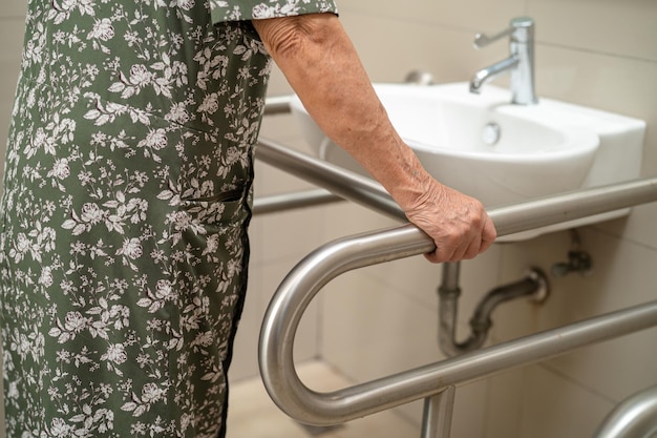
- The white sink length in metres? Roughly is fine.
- About 0.5 meters
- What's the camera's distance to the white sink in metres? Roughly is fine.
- About 2.0 meters
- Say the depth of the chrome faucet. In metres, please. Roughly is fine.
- About 2.0 meters
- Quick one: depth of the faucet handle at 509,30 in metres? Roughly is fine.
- About 2.0 meters
